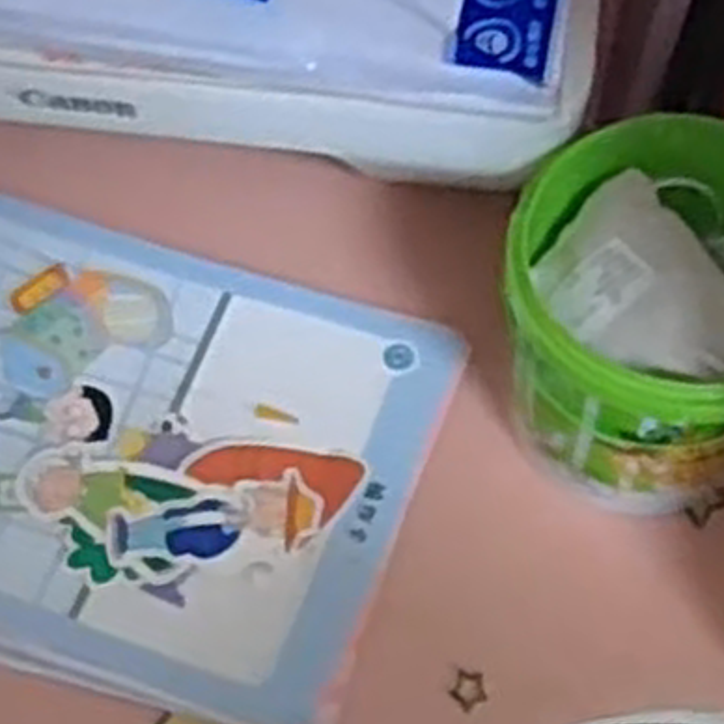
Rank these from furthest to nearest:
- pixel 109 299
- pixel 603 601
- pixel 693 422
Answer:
pixel 109 299 > pixel 603 601 > pixel 693 422

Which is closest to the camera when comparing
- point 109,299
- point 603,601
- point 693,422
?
point 693,422

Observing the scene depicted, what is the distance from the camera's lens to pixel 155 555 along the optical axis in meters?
0.628

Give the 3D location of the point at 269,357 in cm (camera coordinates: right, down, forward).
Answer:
(-4.4, -0.2, 68.2)

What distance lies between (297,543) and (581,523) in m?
0.130

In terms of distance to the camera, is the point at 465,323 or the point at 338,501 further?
the point at 465,323

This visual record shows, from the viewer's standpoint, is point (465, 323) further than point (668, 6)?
Yes

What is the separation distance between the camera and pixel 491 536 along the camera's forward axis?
652 millimetres

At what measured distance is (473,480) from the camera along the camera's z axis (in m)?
0.663

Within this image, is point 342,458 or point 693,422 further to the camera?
point 342,458

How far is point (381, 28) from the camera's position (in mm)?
573

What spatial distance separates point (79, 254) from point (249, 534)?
17.5cm

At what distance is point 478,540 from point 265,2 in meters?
0.249

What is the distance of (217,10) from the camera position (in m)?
0.578

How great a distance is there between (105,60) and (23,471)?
0.186 m

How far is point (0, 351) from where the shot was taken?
0.684 m

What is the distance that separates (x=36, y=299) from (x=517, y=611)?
10.84 inches

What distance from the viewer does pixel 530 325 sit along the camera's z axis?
0.575 meters

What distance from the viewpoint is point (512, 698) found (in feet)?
1.997

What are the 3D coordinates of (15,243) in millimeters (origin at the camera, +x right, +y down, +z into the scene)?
(-172, -59, 715)

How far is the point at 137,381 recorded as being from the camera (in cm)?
67.7

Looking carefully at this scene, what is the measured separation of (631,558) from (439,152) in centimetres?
20.0

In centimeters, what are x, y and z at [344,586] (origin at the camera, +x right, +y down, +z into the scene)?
(-0.8, 9.9, 62.8)
